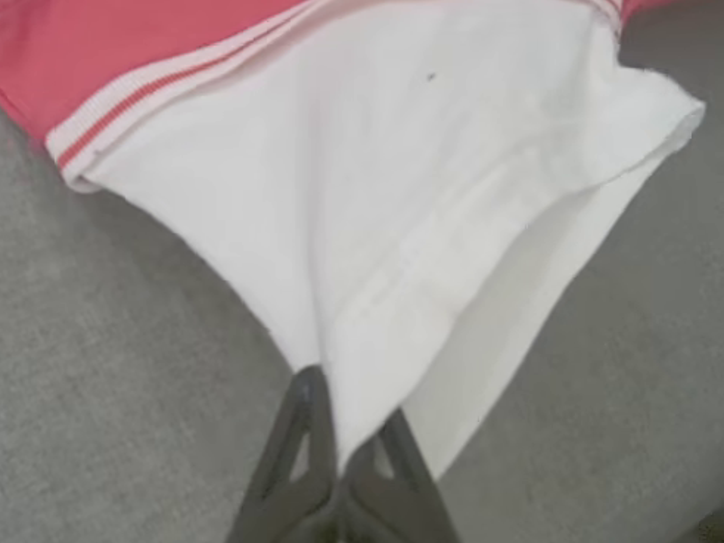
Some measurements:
Does the surface at (3, 42) sit beyond the 29 centimeters mark from the camera? Reply YES or NO.
NO
Does the surface at (656, 37) sit beyond the 60 centimeters mark from the camera? Reply YES or NO.
NO
Does the surface at (213, 526) sit beyond the 9 centimeters mark from the camera? Reply YES or NO.
YES
Does the surface at (332, 176) sit beyond the 21 centimeters mark from the camera? Reply YES or NO.
NO
Does the surface at (631, 418) sit beyond the 30 centimeters mark from the camera? Reply YES or NO.
NO
